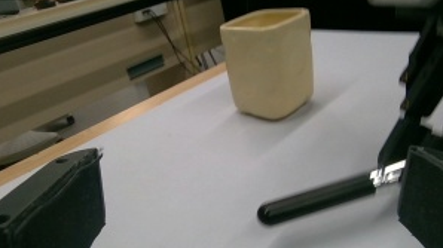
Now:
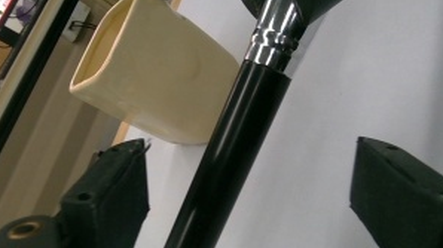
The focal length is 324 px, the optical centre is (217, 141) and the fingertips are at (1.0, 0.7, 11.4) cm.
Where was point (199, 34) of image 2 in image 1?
[310, 56]
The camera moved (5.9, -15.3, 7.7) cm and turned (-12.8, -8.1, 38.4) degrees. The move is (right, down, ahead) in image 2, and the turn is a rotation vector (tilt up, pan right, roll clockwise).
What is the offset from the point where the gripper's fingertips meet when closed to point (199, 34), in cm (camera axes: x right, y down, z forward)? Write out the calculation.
In image 1: (310, 56)
Lens distortion: small
Without the rotation = (310, 56) rotated by (12.8, 8.1, -38.4) degrees = (260, -91)
Disparity in y = -91 - 34 = -125 px
Pixels from centre = -91 - 141 = -232 px
Depth = (focal length * move down - pixels from centre * move ahead) / disparity = (324 * (-15.3) - (-232) * 7.7) / (-125) = (-4957.2 - (-1786.4)) / (-125) = -3170.8 / (-125) = 25.4 cm
Right of the camera = (x - centre x) * depth / focal length = (199 - 217) * 25.4 / 324 = -1.4 cm
Down from the camera = (y - centre y) * depth / focal length = (34 - 141) * 25.4 / 324 = -8.4 cm
From the fingertips = (right, down, depth) - fingertips = (-1.4, -8.4, 25.4) - (1.0, 0.7, 11.4) = (-2.4, -9.1, 14.0) cm
Would closing now pinch that exact spot? no
